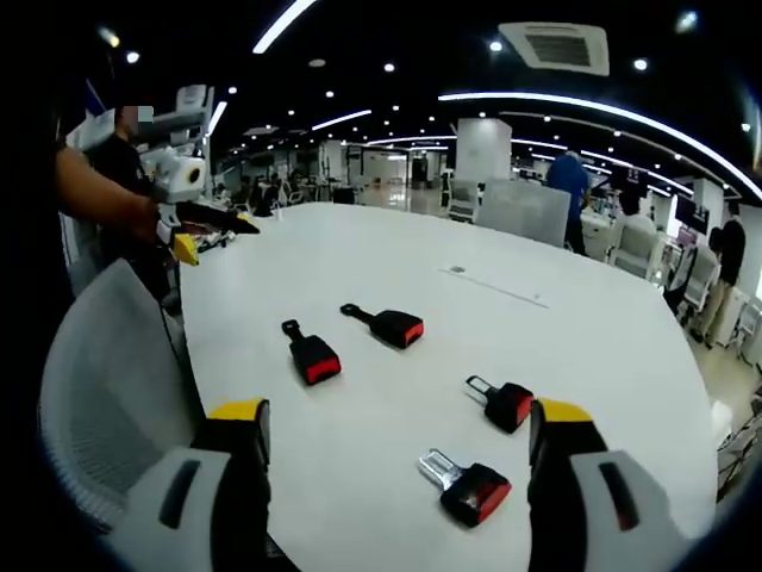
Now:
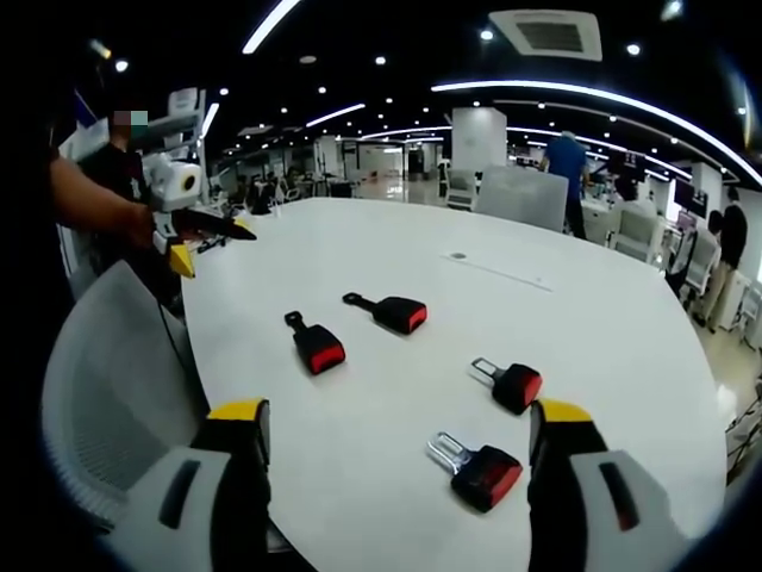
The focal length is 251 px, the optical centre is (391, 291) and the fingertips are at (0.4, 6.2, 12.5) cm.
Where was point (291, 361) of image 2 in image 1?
[286, 370]
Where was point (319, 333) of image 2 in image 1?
[316, 343]
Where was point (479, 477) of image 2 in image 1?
[468, 494]
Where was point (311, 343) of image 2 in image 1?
[307, 354]
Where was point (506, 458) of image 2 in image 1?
[495, 476]
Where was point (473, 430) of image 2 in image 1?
[464, 448]
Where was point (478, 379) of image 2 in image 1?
[471, 397]
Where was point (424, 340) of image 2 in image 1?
[420, 355]
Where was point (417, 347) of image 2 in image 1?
[412, 362]
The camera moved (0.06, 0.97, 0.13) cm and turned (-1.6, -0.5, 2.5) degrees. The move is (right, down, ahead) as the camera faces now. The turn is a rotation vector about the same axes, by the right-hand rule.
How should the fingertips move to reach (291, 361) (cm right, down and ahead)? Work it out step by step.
Match in image 1: (286, 370)
Lens distortion: small
Without the rotation = (286, 370) rotated by (1.6, 0.5, -2.5) degrees = (293, 366)
Disparity in y = 366 − 361 = 5 px, too small to triangulate
Depth by eye ≈ 30.3 cm
Right of the camera ≈ -13.2 cm
Down from the camera ≈ 9.2 cm
From the fingertips = (right, down, depth) − fingertips = (-13.2, 9.2, 30.3) − (0.4, 6.2, 12.5) = (-13.6, 3.0, 17.8) cm
Would closing now pinch that exact spot? no
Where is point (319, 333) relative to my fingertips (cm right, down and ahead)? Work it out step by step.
Match in image 1: (316, 343)
Lens distortion: small
Without the rotation = (316, 343) rotated by (1.6, 0.5, -2.5) degrees = (321, 339)
Disparity in y = 339 − 333 = 6 px, too small to triangulate
Depth by eye ≈ 31.3 cm
Right of the camera ≈ -9.2 cm
Down from the camera ≈ 5.4 cm
From the fingertips = (right, down, depth) − fingertips = (-9.2, 5.4, 31.3) − (0.4, 6.2, 12.5) = (-9.6, -0.8, 18.8) cm
Would closing now pinch that exact spot? no
